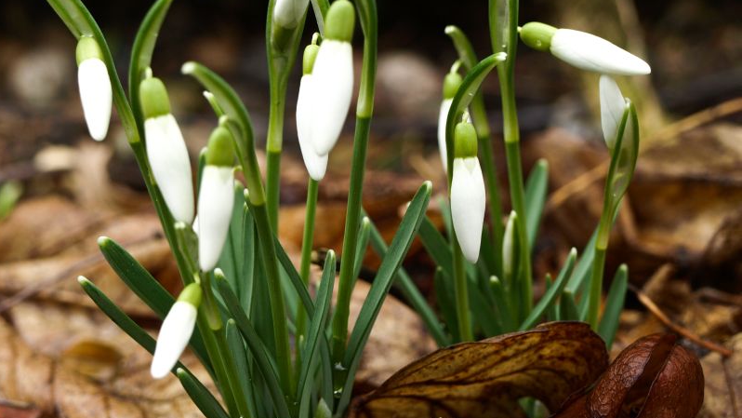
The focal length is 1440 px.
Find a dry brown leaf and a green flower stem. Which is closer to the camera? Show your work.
Dry brown leaf: pixel (31, 370), depth ≈ 47.3 cm
Green flower stem: pixel (349, 238), depth ≈ 35.6 cm
Comparison: 35.6 < 47.3
Closer: green flower stem
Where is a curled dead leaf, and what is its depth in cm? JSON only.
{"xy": [482, 397], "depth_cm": 39.0}
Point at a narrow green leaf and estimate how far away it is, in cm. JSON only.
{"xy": [383, 286], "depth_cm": 36.6}
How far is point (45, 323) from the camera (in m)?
0.521
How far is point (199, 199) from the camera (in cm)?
32.0
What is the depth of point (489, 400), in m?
0.391
